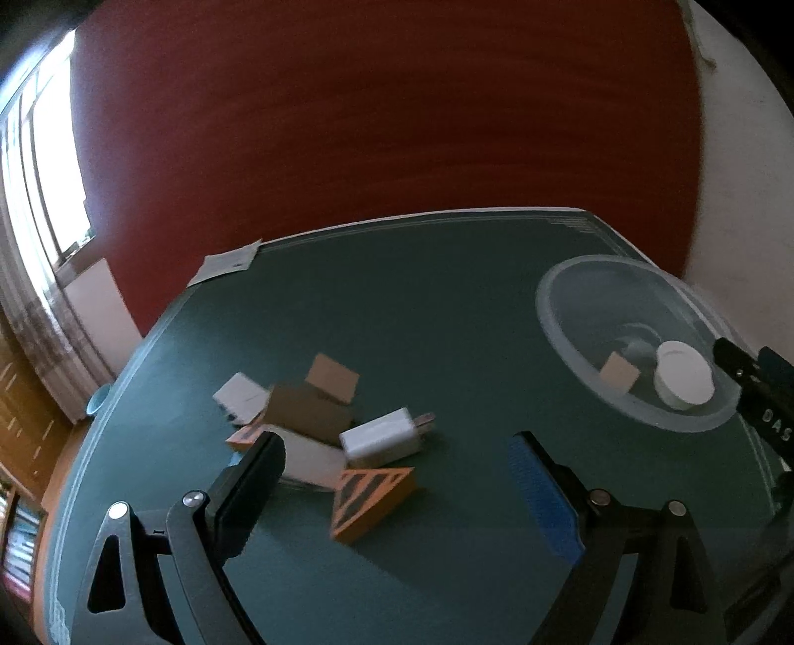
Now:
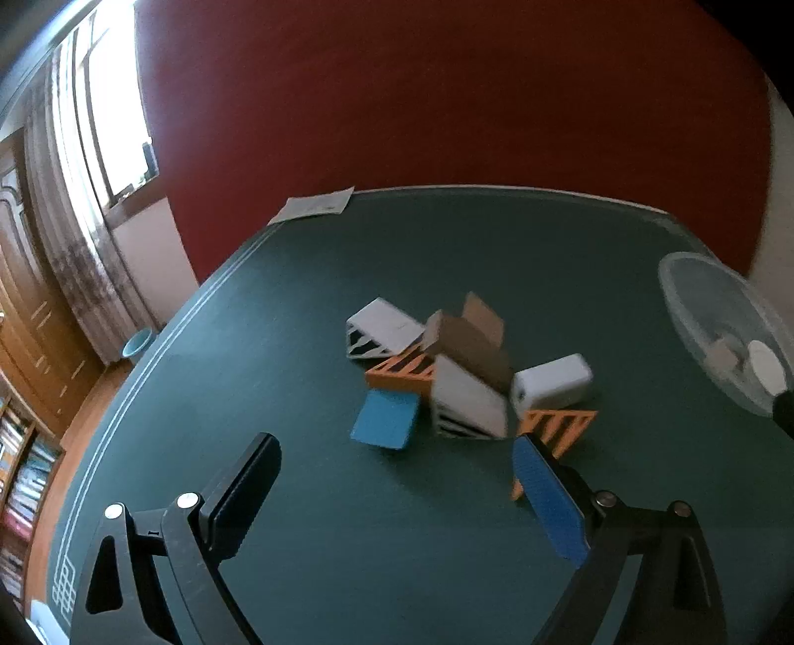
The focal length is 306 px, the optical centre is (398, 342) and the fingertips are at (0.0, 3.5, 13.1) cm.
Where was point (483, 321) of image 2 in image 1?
[331, 380]
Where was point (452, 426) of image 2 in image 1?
[290, 483]
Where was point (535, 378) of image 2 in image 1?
[355, 438]
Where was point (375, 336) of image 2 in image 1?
[232, 408]
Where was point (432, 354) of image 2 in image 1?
[264, 425]
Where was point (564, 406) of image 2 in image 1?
[388, 462]
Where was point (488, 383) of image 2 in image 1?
[325, 441]
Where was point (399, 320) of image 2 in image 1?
[251, 392]
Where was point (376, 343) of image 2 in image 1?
[234, 414]
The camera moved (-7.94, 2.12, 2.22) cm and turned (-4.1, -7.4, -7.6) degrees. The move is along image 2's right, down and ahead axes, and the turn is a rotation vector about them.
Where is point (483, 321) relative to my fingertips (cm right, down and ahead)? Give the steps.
Match in image 1: (331, 380)
Lens distortion: small
Without the rotation = (331, 380) rotated by (4.1, 7.4, 7.6) degrees = (369, 351)
Parallax in x = 369 - 483 = -114 px
Pixels from centre = 369 - 398 = -29 px
Depth = (focal length * move right - pixels from centre * move ahead) / parallax = (306 * (-7.94) - (-29) * 2.22) / (-114) = (-2429.64 - (-64.38)) / (-114) = -2365.26 / (-114) = 20.7 cm
Right of the camera = (x - centre x) * depth / focal length = (483 - 398) * 20.7 / 306 = 5.8 cm
Down from the camera = (y - centre y) * depth / focal length = (321 - 342) * 20.7 / 306 = -1.4 cm
Offset = (right, down, depth) - fingertips = (5.8, -1.4, 20.7) - (0.0, 3.5, 13.1) = (5.8, -4.9, 7.6) cm
Would closing now pinch that exact spot? no
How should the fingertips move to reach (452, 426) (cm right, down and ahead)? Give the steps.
Match in image 1: (290, 483)
Lens distortion: too large to triangulate
Estimated depth: about 15.0 cm
Right of the camera: about 2.7 cm
Down from the camera: about 4.3 cm
Offset = (right, down, depth) - fingertips = (2.7, 4.3, 15.0) - (0.0, 3.5, 13.1) = (2.7, 0.8, 1.9) cm
Would closing now pinch that exact spot? no
